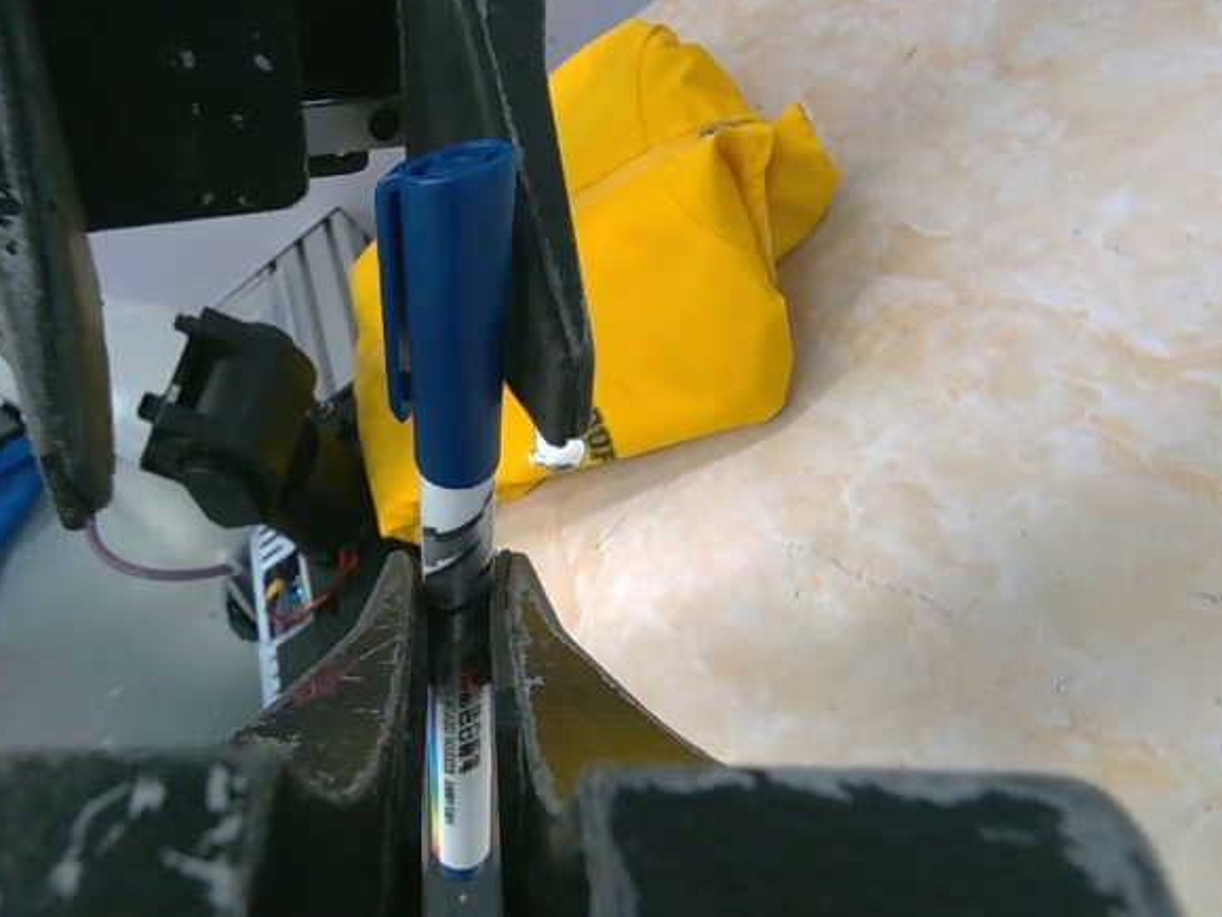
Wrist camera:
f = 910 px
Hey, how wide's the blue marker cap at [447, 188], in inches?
Just about 0.5 in.
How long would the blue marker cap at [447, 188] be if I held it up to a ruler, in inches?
1.5 in, roughly.
